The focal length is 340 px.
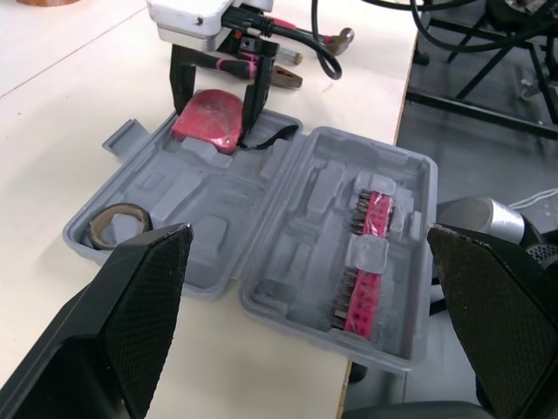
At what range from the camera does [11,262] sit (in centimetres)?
23.3

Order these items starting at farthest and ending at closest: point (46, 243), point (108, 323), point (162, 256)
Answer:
point (46, 243), point (162, 256), point (108, 323)

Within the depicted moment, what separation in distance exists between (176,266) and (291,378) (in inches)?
5.84

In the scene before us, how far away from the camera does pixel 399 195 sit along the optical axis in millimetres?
295

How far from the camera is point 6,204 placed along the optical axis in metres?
0.264

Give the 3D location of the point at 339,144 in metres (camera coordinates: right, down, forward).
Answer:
(0.057, -0.059, 0.322)

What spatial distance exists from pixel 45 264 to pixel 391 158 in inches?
11.47

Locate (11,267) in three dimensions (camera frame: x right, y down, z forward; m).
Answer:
(-0.183, 0.042, 0.230)

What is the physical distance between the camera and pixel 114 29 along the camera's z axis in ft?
1.526

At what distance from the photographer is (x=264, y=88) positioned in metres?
0.297

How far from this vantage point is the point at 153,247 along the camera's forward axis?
7.5 centimetres

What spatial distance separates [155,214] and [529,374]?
244mm

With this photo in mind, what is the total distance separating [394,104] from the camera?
40.3 cm

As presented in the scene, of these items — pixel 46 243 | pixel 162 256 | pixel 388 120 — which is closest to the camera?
pixel 162 256

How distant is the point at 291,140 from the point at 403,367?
0.212m

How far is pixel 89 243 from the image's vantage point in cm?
24.1

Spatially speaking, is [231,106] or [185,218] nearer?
[185,218]

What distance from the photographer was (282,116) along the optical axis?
335mm

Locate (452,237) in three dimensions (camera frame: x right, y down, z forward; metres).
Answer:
(0.047, 0.008, 0.091)

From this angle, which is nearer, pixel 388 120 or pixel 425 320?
pixel 425 320

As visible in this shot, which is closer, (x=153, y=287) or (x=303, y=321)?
(x=153, y=287)

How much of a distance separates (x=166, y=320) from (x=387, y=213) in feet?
0.736

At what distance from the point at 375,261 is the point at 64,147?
0.290 metres
